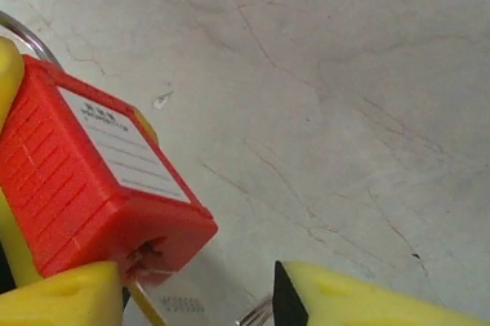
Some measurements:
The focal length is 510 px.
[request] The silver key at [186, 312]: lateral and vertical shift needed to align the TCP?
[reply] Left 0.002 m, down 0.008 m
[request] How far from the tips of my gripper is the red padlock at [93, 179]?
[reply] 0.028 m
